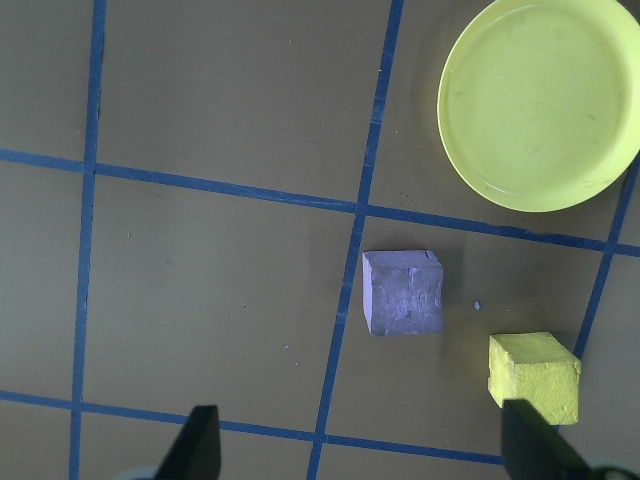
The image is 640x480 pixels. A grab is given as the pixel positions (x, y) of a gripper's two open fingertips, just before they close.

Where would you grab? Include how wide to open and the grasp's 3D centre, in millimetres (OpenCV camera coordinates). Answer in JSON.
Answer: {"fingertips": [[354, 290], [445, 287]], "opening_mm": 80, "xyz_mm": [67, 44, 406]}

